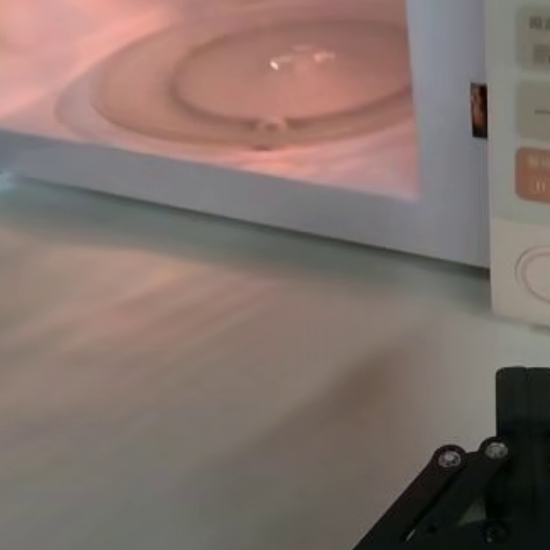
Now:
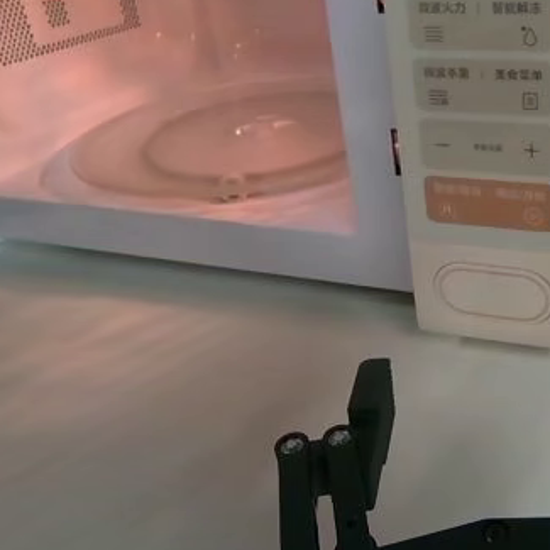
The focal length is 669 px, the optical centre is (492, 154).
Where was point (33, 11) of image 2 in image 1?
out of view
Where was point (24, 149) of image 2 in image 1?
[36, 75]
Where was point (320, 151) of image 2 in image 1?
[368, 92]
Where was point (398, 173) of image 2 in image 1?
[481, 137]
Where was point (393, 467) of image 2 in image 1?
hidden
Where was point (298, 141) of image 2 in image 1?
[342, 78]
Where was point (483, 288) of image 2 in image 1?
out of view
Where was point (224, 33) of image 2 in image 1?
out of view
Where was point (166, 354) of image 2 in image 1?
[203, 325]
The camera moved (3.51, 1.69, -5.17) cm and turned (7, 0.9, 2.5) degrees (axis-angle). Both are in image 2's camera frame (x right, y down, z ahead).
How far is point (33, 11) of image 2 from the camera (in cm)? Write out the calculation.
Match in image 1: out of view, so can't triangulate
Depth by eye ≈ 47.7 cm
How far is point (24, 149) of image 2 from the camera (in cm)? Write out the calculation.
Match in image 1: (36, 75)
Lens distortion: too large to triangulate
Depth by eye ≈ 47.0 cm
